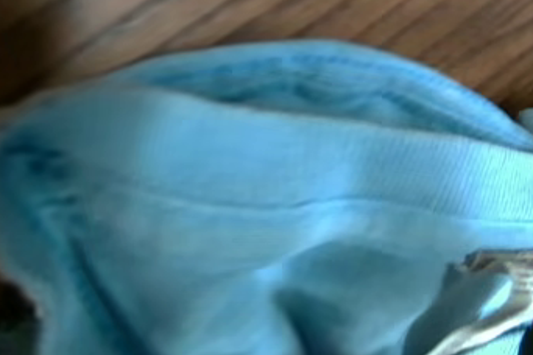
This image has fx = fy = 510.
Measured from the fingertips in the gripper frame, the cloth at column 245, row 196 lies 0.2 inches left, 1.0 inches up and 0.2 inches forward.
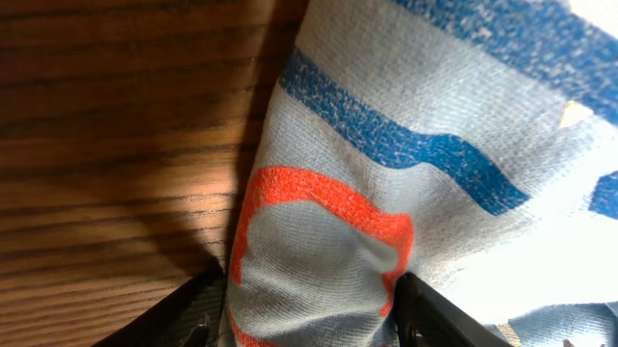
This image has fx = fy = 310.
Measured from the fingertips in the gripper frame, the cloth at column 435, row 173 lies 1.2 inches right, 1.5 inches up and 0.1 inches back.
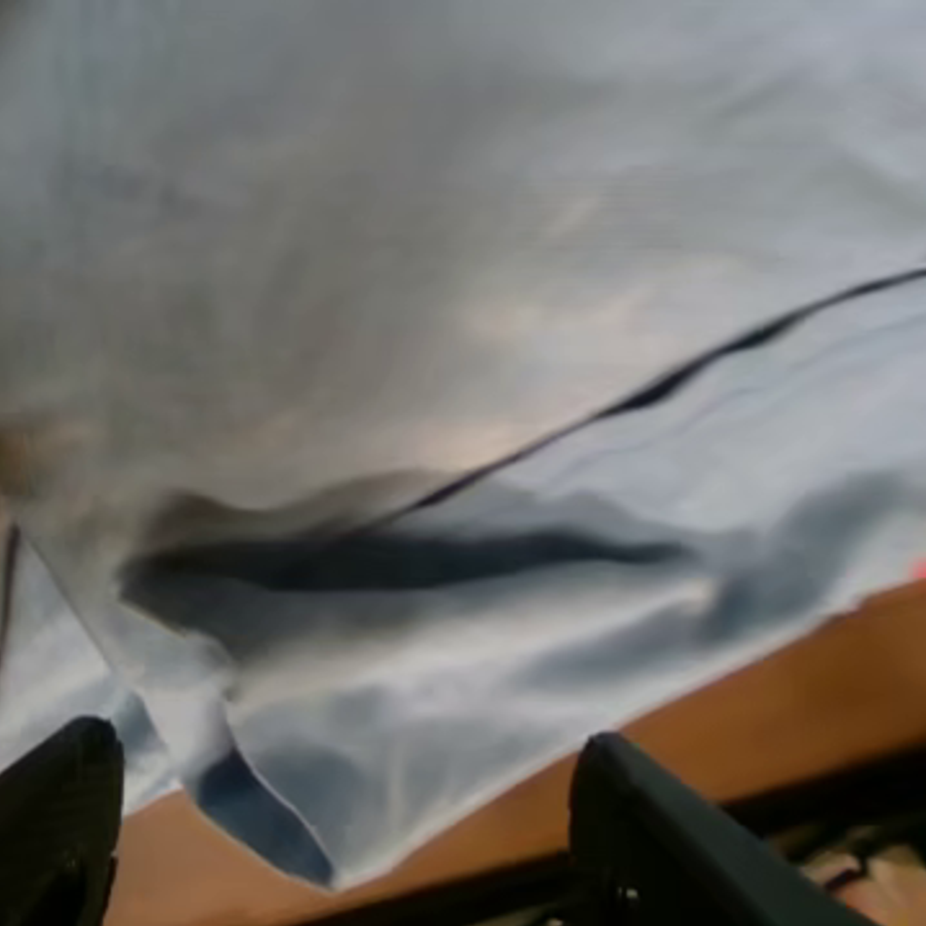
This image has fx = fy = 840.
Measured from the fingertips in the gripper frame, the cloth at column 261, row 248 lies 0.4 inches left, 2.0 inches up and 1.5 inches forward.
